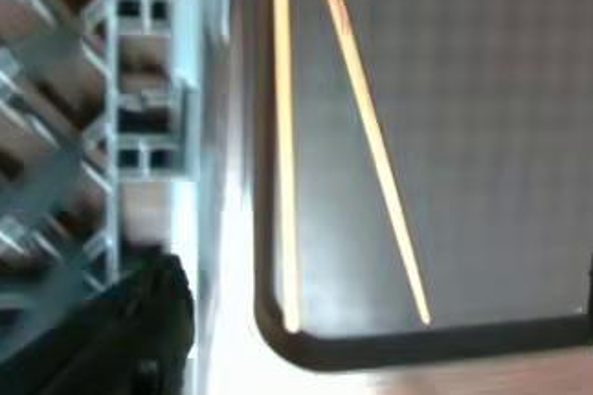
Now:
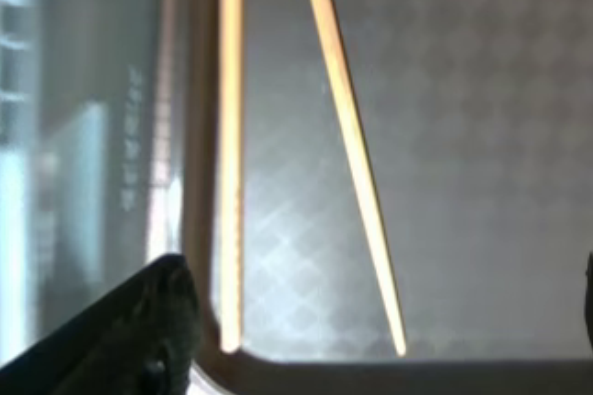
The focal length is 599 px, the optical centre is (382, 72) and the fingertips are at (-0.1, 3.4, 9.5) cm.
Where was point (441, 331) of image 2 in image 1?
[457, 302]
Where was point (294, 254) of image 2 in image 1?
[337, 248]
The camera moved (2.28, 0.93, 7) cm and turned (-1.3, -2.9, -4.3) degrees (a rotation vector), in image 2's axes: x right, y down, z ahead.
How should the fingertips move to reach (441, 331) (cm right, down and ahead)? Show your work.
In image 1: (457, 302)
Lens distortion: small
Corrected for the turn = (457, 302) rotated by (1.3, 2.9, 4.3) degrees = (470, 294)
Shift in y = 294 - 331 = -37 px
Pixels from centre = 294 - 72 = 222 px
Depth = (focal length × move down - pixels from centre × move ahead) / shift = (599 × 0.93 - 222 × 7) / (-37) = (557.07 - 1554) / (-37) = -996.93 / (-37) = 26.9 cm
Right of the camera = (x - centre x) × depth / focal length = (441 - 382) × 26.9 / 599 = 2.6 cm
Down from the camera = (y - centre y) × depth / focal length = (331 - 72) × 26.9 / 599 = 11.6 cm
From the fingertips = (right, down, depth) - fingertips = (2.6, 11.6, 26.9) - (-0.1, 3.4, 9.5) = (2.7, 8.2, 17.4) cm
Between the fingers? no
